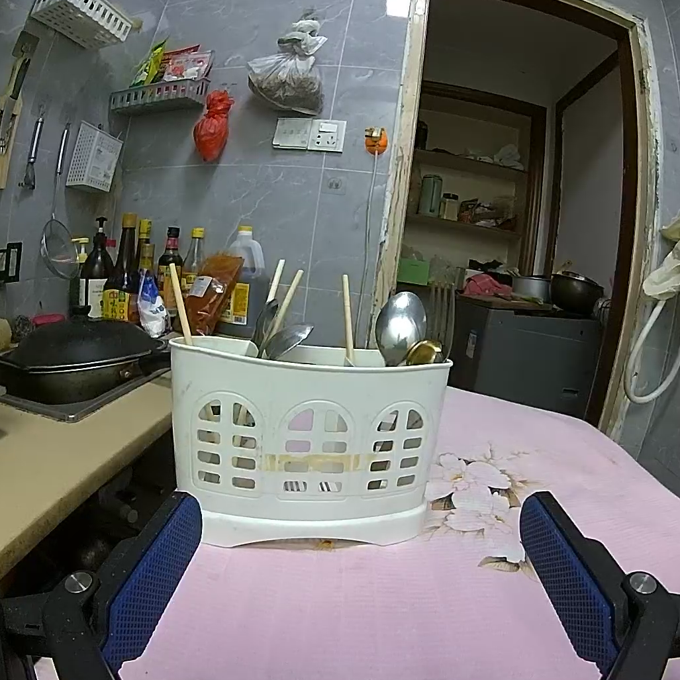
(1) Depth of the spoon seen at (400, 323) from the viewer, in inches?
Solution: 12.0 inches.
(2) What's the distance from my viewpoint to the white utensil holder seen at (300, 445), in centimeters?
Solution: 23.9 centimeters.
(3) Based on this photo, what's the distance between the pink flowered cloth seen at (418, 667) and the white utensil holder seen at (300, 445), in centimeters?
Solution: 14.3 centimeters.
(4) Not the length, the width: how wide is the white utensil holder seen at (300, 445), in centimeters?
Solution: 17.4 centimeters.
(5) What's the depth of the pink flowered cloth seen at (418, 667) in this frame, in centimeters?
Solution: 16.6 centimeters.
